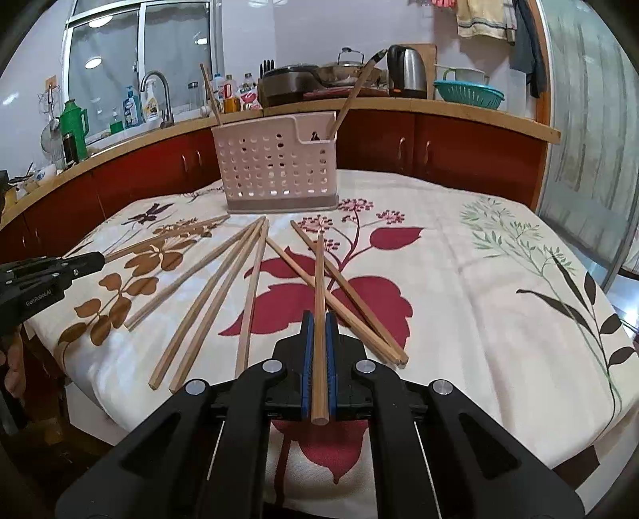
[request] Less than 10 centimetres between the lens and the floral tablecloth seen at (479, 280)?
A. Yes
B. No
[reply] B. No
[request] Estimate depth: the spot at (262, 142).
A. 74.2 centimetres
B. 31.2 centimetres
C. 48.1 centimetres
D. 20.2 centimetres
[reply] B. 31.2 centimetres
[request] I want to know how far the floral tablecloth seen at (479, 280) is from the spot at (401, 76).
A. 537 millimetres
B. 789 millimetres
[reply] B. 789 millimetres
